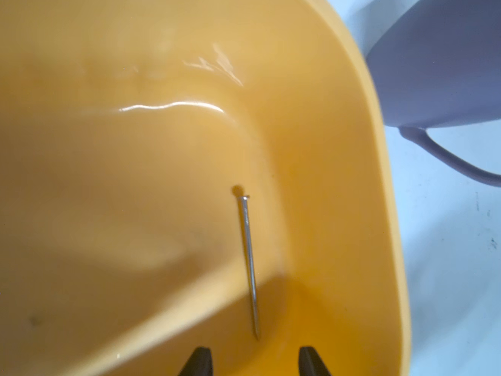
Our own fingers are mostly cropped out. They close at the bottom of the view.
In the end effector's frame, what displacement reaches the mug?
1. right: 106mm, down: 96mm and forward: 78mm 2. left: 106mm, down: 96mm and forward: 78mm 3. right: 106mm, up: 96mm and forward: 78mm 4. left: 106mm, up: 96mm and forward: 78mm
3. right: 106mm, up: 96mm and forward: 78mm

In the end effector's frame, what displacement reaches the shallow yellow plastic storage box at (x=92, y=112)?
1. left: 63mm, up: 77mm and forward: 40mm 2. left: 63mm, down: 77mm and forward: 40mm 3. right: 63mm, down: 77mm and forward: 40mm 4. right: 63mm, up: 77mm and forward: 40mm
1. left: 63mm, up: 77mm and forward: 40mm

